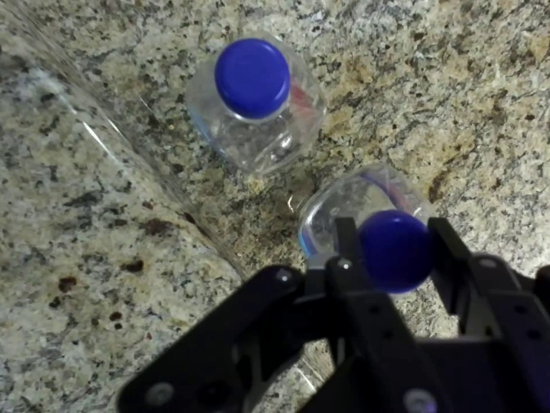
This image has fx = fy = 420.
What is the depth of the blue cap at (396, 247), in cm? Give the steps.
Real span ~ 3.2 cm
Opposite edges: (390, 209), (404, 292)
Apparent span = sqrt((404 - 390)**2 + (292 - 209)**2) = 84 px
Distance = focal length * real span / apparent span = 420 * 3.2 / 84 = 16.0 cm
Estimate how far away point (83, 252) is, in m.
0.223
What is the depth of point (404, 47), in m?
0.353
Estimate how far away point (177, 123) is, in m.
0.337
